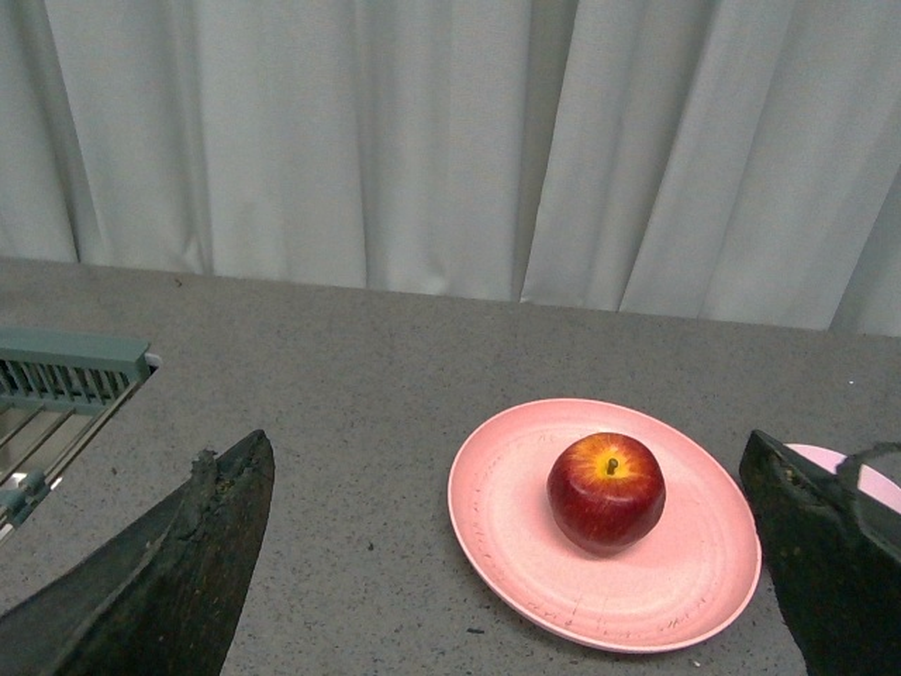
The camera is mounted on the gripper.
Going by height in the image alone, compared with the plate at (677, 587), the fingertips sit higher.
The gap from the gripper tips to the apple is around 11.9 inches.
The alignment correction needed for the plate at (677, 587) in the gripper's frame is 5.9 inches to the right and 10.8 inches down.
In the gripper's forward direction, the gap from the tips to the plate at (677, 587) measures 6.8 inches.
